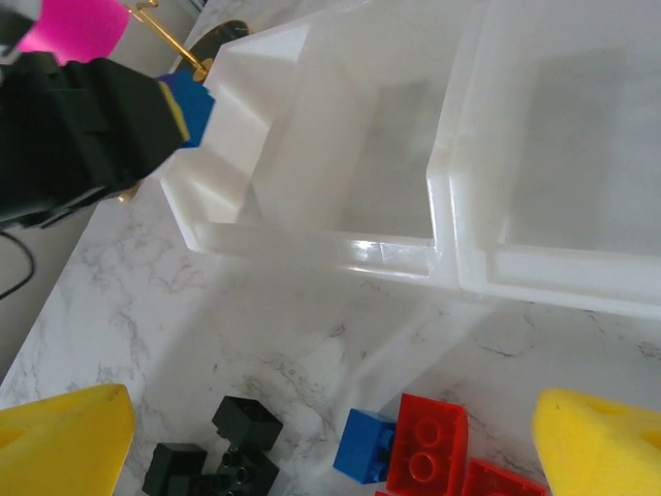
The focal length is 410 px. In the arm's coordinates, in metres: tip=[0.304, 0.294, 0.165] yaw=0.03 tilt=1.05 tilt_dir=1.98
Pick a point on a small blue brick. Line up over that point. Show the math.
Small blue brick: pixel (362, 446)
Going straight down, the gripper lands at: (493, 445)
Offset right in the picture ≈ -0.058 m
Offset up in the picture ≈ 0.000 m
Picture right, in the arm's axes = (cos(yaw), sin(yaw)) = (cos(0.03), sin(0.03)) = (1.000, 0.030)
Picture up, in the arm's axes = (-sin(yaw), cos(yaw)) = (-0.030, 1.000)
Move = offset right · picture right + offset up · picture up = -0.058 · (1.000, 0.030) + 0.000 · (-0.030, 1.000) = (-0.058, -0.002) m
Target = tip + move = (0.304, 0.294) + (-0.058, -0.002) = (0.246, 0.292) m
Length of the move = √((-0.058)² + (-0.002)²) = 0.058 m
Already lined up (within 0.02 m)? 0.058 ≥ 0.02, so no
